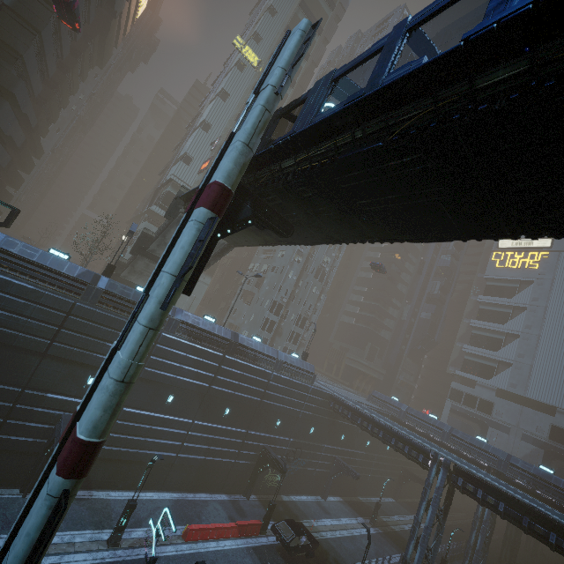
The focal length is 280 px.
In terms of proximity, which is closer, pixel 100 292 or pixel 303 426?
pixel 100 292

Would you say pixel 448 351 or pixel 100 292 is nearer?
pixel 100 292

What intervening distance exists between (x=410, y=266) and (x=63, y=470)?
72.3m

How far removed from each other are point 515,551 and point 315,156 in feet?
200

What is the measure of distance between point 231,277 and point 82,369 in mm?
39836

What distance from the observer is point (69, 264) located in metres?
19.0

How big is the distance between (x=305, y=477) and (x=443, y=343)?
63.1 m

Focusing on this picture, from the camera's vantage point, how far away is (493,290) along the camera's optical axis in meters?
63.6

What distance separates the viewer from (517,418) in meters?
50.9

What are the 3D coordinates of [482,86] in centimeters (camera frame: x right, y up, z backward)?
(355, 345, -499)

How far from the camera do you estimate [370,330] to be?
203ft

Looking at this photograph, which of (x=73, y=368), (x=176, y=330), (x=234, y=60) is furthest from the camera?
(x=234, y=60)

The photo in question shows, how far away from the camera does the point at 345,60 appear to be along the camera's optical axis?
6347 centimetres

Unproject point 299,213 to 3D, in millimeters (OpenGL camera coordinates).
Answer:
(720, 2863, -11820)

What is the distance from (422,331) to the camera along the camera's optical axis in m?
65.2

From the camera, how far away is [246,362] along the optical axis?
88.4 feet

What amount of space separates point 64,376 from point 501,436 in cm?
6718

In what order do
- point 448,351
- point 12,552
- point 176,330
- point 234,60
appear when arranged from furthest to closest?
1. point 448,351
2. point 234,60
3. point 176,330
4. point 12,552

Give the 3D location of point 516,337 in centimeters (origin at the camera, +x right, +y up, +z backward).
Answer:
(4724, -1108, -5672)

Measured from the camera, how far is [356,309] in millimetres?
66812

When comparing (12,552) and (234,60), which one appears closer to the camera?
(12,552)

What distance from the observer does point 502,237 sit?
7879mm

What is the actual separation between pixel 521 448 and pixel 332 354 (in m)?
35.8
